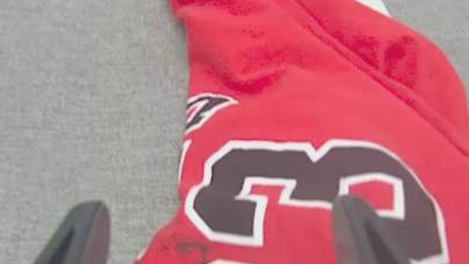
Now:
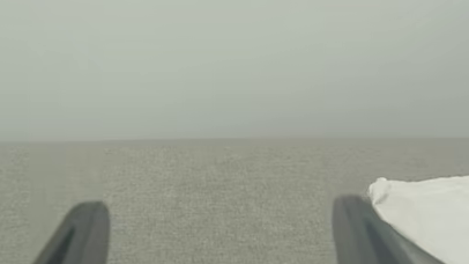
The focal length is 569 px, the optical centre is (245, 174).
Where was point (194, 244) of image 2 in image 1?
out of view
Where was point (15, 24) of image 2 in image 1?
out of view
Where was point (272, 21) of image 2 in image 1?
out of view
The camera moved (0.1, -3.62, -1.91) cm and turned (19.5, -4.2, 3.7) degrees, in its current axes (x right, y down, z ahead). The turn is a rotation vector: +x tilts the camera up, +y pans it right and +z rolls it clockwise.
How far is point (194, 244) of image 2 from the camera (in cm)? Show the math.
Same point in image 1: out of view, so can't triangulate
Estimated depth ≈ 34.9 cm
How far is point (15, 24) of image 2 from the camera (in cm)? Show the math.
Same point in image 1: out of view, so can't triangulate
Estimated depth ≈ 59.9 cm
